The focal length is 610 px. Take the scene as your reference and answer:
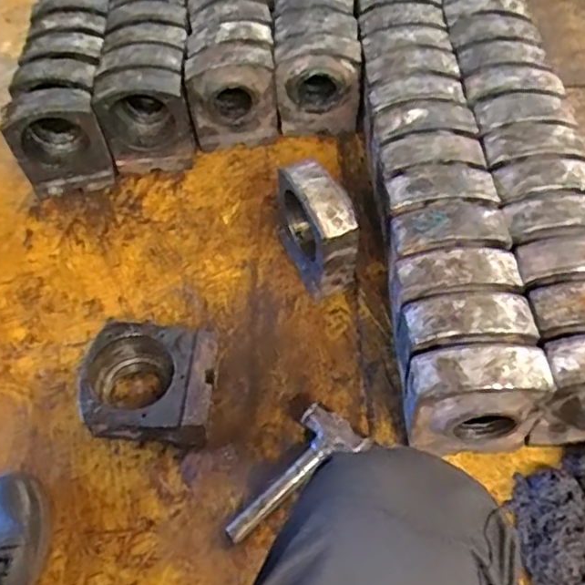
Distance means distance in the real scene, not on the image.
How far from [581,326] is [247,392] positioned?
0.468 metres

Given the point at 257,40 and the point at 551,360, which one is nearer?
the point at 551,360

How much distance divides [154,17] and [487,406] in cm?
77.5

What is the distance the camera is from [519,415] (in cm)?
72.8

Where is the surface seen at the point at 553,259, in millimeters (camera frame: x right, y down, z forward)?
(345, -44, 808)

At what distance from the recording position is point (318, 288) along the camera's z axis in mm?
981

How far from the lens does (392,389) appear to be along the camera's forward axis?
2.970 ft

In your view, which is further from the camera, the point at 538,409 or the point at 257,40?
the point at 257,40

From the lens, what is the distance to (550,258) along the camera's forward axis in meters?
0.810

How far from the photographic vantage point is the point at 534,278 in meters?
0.800

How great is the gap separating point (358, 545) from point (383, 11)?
992mm

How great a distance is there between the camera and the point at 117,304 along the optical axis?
3.256ft

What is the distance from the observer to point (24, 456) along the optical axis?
2.855 feet

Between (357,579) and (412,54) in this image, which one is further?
(412,54)

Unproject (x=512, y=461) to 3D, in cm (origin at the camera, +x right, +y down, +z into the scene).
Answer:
(30.3, 23.3, 84.1)

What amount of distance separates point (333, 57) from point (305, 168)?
0.856 ft

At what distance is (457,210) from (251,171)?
441 millimetres

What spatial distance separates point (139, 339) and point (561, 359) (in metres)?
0.581

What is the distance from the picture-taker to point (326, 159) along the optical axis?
1.152 meters

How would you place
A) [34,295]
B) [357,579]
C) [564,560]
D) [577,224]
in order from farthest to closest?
[34,295] > [577,224] > [564,560] > [357,579]

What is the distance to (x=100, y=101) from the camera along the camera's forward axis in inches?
36.28

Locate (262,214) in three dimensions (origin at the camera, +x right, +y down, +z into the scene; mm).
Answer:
(-53, -140, 1086)

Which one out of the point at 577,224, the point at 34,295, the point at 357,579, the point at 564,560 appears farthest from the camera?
the point at 34,295
